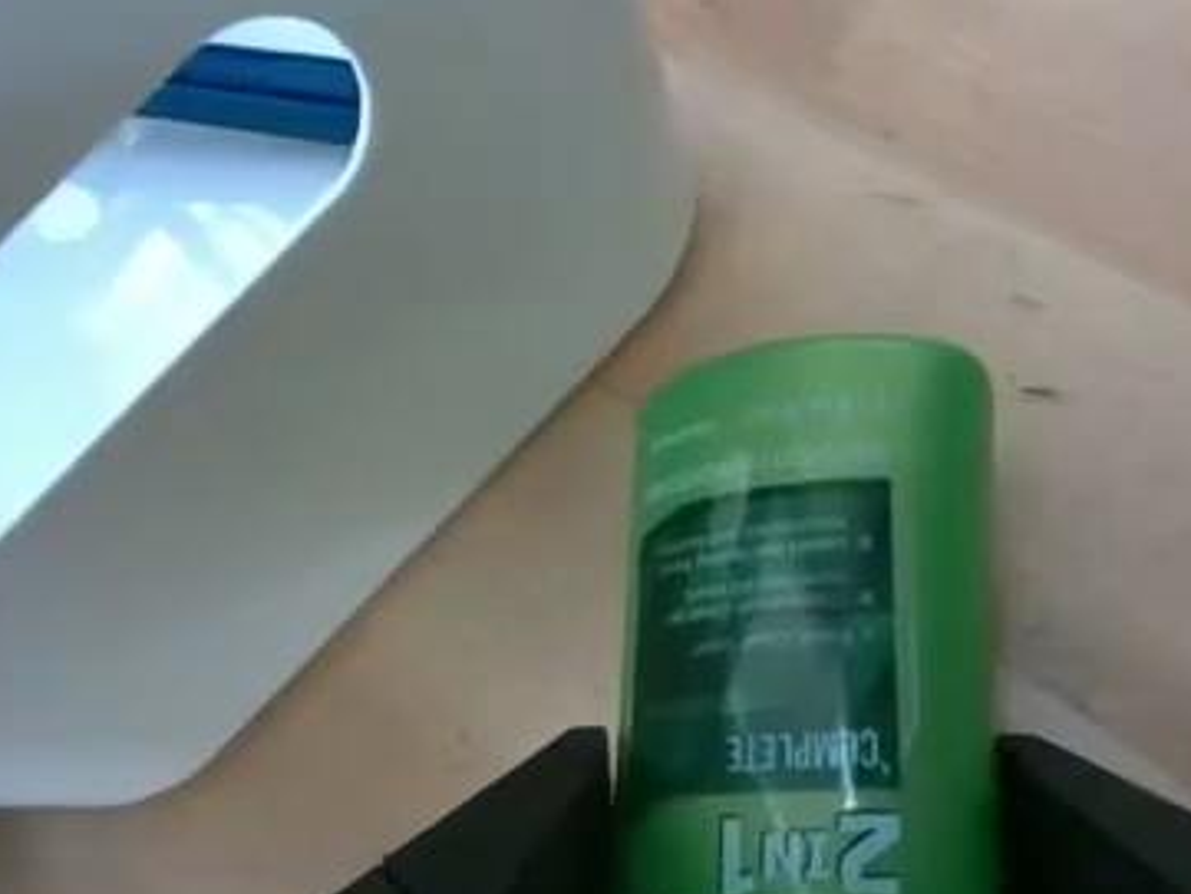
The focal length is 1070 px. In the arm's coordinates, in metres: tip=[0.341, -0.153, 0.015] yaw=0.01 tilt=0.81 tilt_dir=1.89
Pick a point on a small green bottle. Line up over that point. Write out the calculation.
Small green bottle: pixel (800, 618)
Where the gripper would land: (807, 776)
Gap right in the picture ≈ 0.004 m
Gap up in the picture ≈ 0.010 m
Picture right, in the arm's axes = (cos(yaw), sin(yaw)) = (cos(0.01), sin(0.01)) = (1.000, 0.010)
Picture up, in the arm's axes = (-sin(yaw), cos(yaw)) = (-0.010, 1.000)
Move = gap right × picture right + gap up × picture up = 0.004 × (1.000, 0.010) + 0.010 × (-0.010, 1.000) = (0.004, 0.010) m
New position = tip + move = (0.341, -0.153) + (0.004, 0.010) = (0.345, -0.143) m
Distance to move = √(0.004² + 0.010²) = 0.011 m
Lined up to begin with (within 0.02 m)? 0.011 < 0.02, so yes
